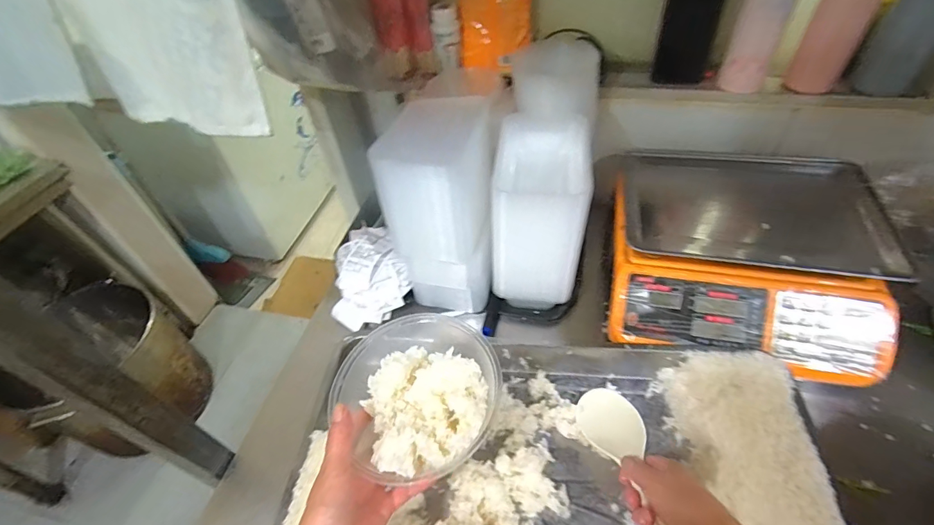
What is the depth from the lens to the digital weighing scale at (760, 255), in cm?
64.6
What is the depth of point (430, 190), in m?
0.588
